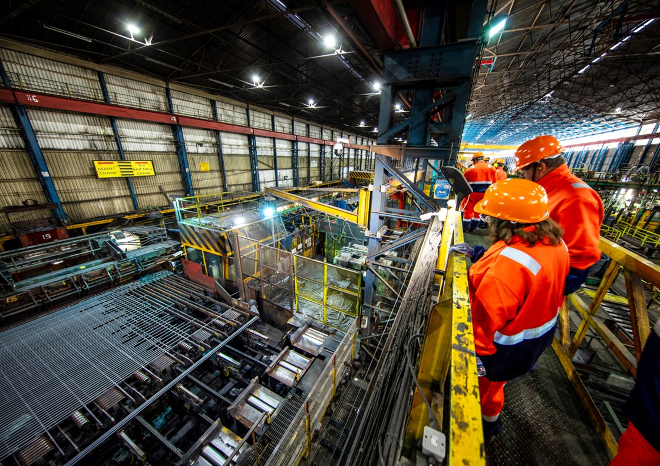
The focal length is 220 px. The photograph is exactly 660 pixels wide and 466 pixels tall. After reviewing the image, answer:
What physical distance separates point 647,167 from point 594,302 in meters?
27.6

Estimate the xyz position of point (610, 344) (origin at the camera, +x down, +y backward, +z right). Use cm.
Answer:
(108, -217, 271)

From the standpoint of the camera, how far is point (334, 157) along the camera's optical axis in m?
27.7

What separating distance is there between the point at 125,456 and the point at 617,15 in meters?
17.0

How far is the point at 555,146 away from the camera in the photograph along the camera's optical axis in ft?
8.09

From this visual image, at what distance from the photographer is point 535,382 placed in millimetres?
2484

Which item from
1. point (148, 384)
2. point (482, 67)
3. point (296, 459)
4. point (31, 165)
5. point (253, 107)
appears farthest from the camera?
point (253, 107)

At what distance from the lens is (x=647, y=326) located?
1874 millimetres

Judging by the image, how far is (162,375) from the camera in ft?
13.3

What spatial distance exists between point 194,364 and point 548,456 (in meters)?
5.01

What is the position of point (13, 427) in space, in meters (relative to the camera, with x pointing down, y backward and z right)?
(2.70, -3.11, -4.38)

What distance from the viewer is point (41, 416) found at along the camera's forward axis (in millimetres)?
3270

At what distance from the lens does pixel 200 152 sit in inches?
537

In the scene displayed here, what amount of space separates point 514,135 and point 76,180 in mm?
51932

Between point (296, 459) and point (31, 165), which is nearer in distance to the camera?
point (296, 459)

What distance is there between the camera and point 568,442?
1.97 m

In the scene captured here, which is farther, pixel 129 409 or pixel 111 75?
pixel 111 75

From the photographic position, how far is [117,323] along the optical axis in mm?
5090

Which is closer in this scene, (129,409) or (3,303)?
(129,409)

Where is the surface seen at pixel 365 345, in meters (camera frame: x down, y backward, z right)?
(2.57, -5.12, 0.80)

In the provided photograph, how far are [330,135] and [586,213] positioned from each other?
1104 inches

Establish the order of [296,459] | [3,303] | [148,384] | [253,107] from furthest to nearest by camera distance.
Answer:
[253,107], [3,303], [148,384], [296,459]

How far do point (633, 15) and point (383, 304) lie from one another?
13.4m
